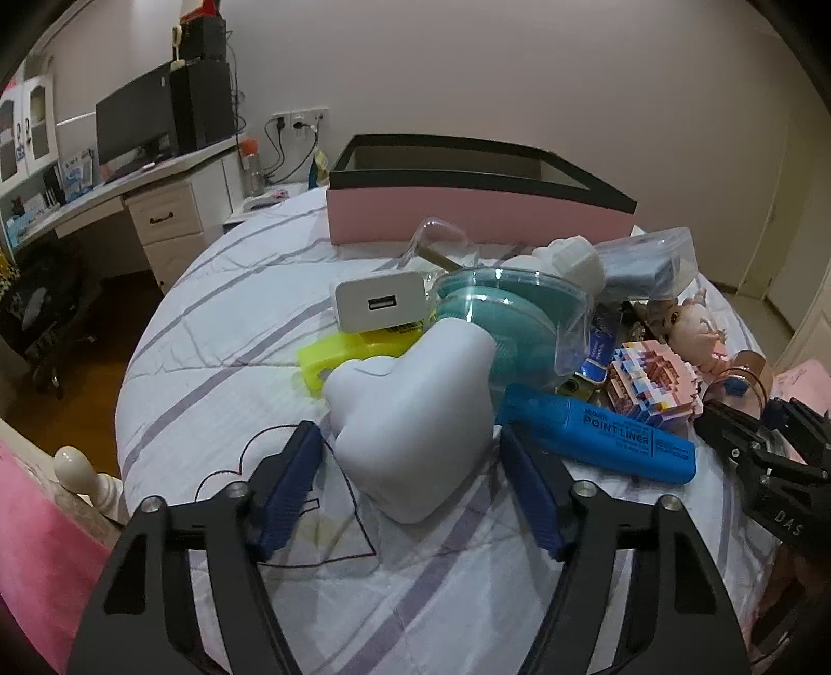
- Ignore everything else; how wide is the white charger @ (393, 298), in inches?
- 0.9 in
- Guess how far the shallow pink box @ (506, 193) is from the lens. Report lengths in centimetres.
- 21.4 cm
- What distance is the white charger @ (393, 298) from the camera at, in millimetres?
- 137 mm
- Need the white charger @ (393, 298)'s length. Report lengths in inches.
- 1.6 in
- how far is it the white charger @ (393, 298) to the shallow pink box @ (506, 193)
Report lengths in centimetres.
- 14.5 cm
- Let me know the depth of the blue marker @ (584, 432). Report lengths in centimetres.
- 10.4 cm
